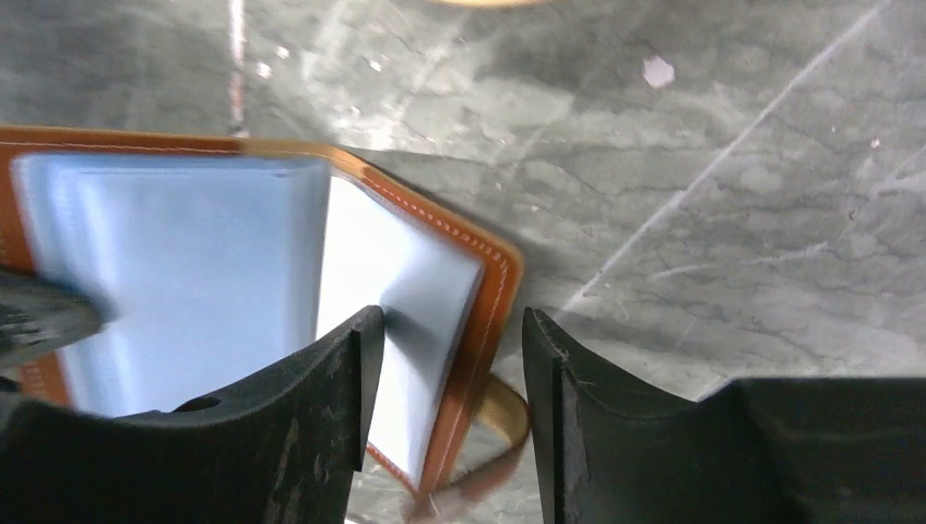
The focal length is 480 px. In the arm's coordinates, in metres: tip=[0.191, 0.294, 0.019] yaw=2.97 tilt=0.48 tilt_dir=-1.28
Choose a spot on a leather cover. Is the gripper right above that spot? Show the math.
Leather cover: pixel (464, 401)
Where the gripper would land: (453, 319)
Error right in the image ≈ 0.005 m
Error up in the image ≈ -0.029 m
Image right, in the arm's axes = (cos(yaw), sin(yaw)) = (cos(2.97), sin(2.97)) = (-0.985, 0.171)
Image up, in the arm's axes = (-sin(yaw), cos(yaw)) = (-0.171, -0.985)
Move = error right · image right + error up · image up = 0.005 · (-0.985, 0.171) + (-0.029) · (-0.171, -0.985) = (0.000, 0.029) m
New position = tip + move = (0.191, 0.294) + (0.000, 0.029) = (0.191, 0.323) m
Distance to move = √(0.000² + 0.029²) = 0.029 m
Lined up (within 0.02 m)? 0.029 ≥ 0.02, so no
